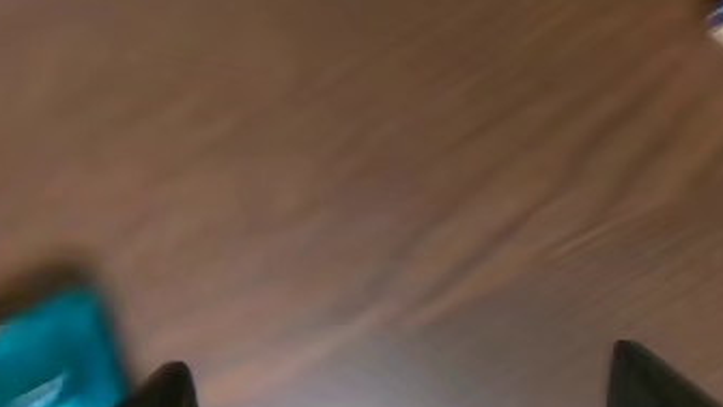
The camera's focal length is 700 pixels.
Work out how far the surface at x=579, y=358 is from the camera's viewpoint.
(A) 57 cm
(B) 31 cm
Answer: (B)
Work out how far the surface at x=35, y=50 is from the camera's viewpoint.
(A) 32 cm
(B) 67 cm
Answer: (A)
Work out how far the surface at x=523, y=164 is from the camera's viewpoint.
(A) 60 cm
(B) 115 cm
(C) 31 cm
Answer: (C)
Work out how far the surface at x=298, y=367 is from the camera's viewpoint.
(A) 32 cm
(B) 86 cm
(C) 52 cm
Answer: (A)
